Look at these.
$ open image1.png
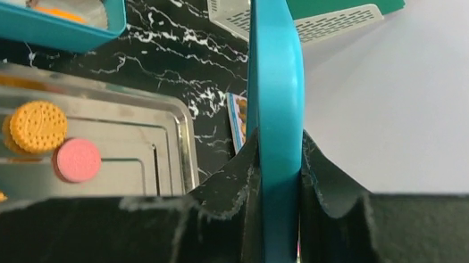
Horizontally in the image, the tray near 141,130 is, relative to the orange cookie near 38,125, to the right.
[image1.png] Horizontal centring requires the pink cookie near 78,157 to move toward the right.
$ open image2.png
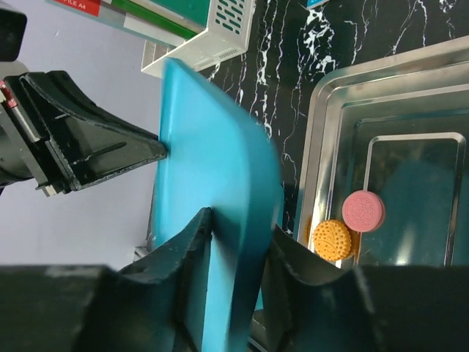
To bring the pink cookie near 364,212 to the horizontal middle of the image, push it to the left.
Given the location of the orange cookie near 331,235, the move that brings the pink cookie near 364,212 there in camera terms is 2.8 centimeters left, 2.9 centimeters down and 2.3 centimeters forward.
